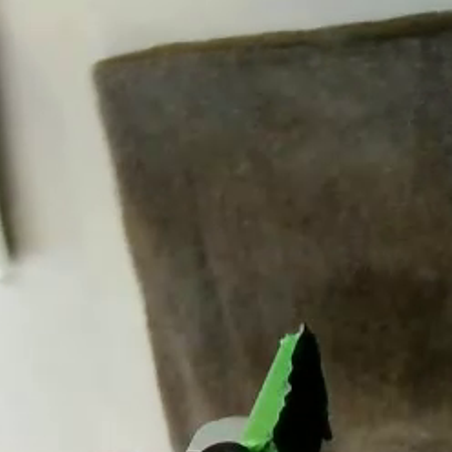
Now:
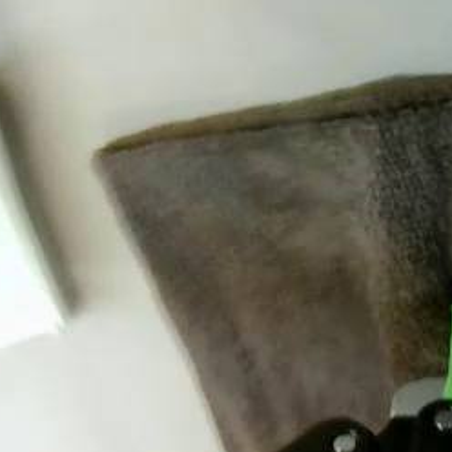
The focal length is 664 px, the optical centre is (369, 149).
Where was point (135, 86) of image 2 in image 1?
[123, 16]
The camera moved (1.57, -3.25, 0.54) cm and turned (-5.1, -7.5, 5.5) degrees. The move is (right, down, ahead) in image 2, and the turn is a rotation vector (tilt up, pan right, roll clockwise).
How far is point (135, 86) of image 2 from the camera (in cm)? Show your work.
Same point in image 1: (123, 16)
Lens distortion: too large to triangulate
Estimated depth ≈ 18.8 cm
